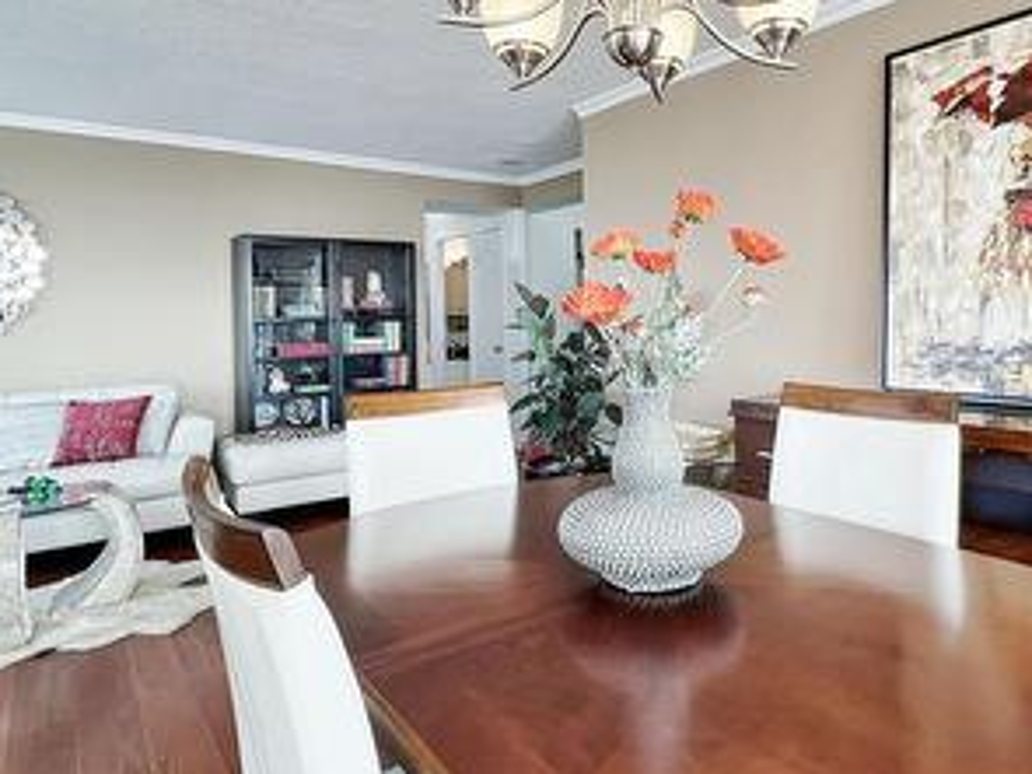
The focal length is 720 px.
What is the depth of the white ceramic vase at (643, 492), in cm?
113.7
